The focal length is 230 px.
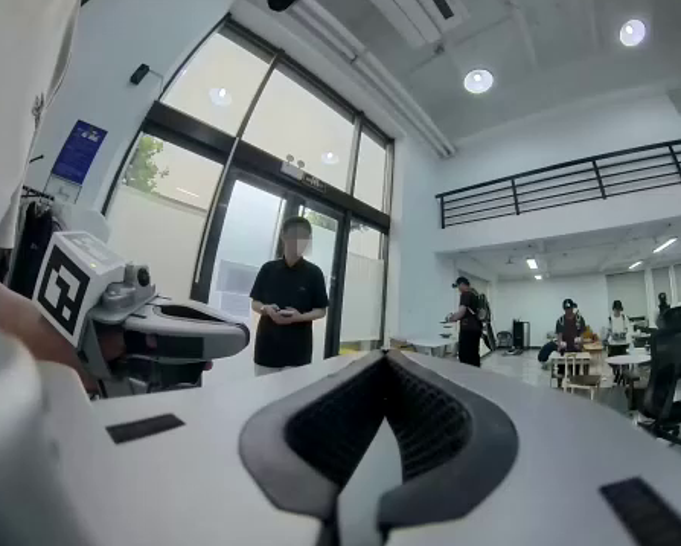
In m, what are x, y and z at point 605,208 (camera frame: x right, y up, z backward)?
(3.913, 0.837, -1.945)

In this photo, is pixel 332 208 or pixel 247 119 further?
pixel 332 208

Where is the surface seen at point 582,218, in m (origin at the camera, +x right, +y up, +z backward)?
(3.642, 0.710, -2.239)

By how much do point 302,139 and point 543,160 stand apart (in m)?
4.184

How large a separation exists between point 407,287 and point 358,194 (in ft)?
5.597

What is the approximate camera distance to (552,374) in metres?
2.642

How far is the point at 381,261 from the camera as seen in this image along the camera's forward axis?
373.6 centimetres

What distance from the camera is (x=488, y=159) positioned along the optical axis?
3682 millimetres

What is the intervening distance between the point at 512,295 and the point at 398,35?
803.8 centimetres

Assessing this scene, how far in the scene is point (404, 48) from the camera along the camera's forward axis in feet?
9.528

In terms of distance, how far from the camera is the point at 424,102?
393.0 cm

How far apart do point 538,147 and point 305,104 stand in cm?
423.7

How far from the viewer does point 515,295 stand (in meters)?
6.396

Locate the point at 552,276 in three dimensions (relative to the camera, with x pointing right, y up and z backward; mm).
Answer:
(6739, -365, -5532)

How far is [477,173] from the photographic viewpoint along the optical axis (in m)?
3.846

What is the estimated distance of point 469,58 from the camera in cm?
280.7

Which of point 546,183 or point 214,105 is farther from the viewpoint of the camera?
point 546,183

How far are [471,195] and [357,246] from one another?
8.580 feet

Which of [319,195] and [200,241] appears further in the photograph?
[319,195]

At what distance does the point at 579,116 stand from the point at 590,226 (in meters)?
2.309

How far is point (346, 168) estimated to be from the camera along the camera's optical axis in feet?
10.985
